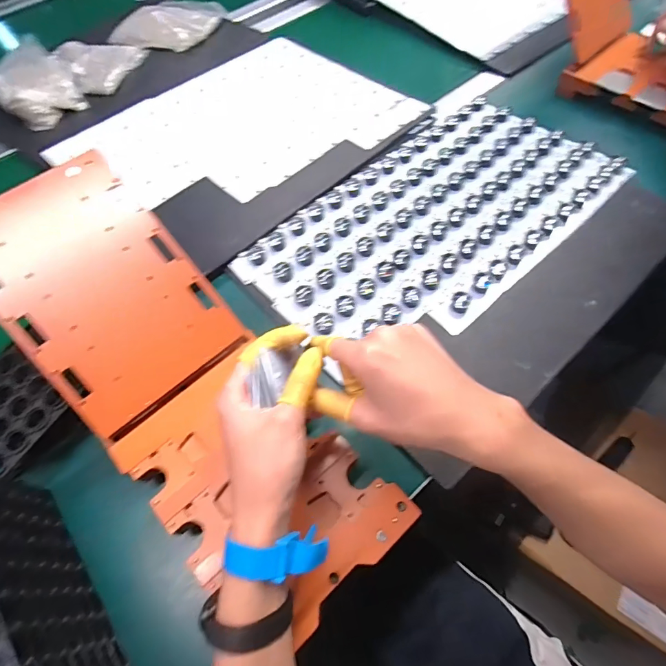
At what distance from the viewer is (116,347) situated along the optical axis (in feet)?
1.248

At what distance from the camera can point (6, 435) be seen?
375 millimetres

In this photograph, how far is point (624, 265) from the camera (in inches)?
19.39

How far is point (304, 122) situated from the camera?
0.643 metres

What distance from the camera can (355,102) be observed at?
2.162ft

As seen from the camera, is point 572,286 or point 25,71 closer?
point 572,286

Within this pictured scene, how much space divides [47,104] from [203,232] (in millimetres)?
407

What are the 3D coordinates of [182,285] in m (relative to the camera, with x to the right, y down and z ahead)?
(-0.148, -0.047, 0.404)

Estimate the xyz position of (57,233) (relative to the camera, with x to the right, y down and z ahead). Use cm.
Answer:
(-25.6, -9.2, 38.1)

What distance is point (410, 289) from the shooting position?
1.523ft

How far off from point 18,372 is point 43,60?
62.3 cm

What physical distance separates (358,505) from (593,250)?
43.1cm

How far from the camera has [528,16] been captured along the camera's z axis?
0.703 m

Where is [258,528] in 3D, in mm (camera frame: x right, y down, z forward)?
(-47, 123, 259)

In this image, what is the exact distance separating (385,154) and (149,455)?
0.492 m

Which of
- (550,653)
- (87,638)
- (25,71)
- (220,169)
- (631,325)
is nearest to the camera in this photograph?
(87,638)

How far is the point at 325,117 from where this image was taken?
649mm

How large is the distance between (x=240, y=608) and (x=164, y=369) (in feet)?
0.719

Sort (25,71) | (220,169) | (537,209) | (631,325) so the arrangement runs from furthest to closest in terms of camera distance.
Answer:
(631,325) → (25,71) → (220,169) → (537,209)

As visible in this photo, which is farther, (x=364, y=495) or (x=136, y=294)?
(x=136, y=294)

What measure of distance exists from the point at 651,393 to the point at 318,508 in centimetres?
124.5

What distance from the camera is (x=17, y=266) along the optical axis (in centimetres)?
36.8

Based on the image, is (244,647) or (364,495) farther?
(364,495)
